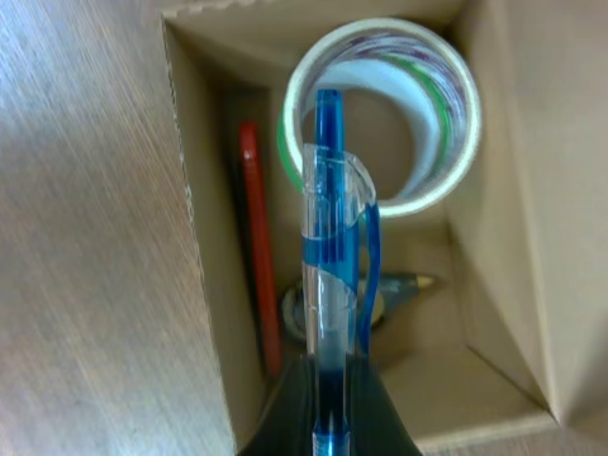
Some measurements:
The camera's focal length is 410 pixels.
1. does the camera sit more than 0.1 meters from pixel (407,416)
Answer yes or no.
Yes
2. Is pixel (70,39) less than 0.2 meters away from where the picture was taken? Answer yes or no.
No
3. Does the gap between the lens and pixel (89,188) exceed 0.11 meters? Answer yes or no.
Yes
